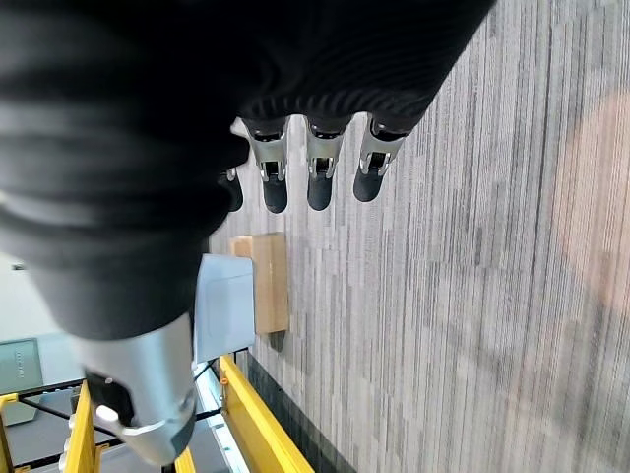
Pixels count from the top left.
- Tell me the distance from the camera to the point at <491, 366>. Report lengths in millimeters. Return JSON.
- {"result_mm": 527}
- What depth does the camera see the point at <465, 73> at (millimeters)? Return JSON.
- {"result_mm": 509}
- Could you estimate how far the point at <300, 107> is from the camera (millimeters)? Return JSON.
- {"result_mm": 77}
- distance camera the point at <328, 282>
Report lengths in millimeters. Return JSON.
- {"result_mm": 946}
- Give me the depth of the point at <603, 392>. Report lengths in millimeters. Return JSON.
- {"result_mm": 396}
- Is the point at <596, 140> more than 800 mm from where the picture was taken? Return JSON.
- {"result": false}
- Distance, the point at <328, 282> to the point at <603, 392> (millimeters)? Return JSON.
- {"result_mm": 637}
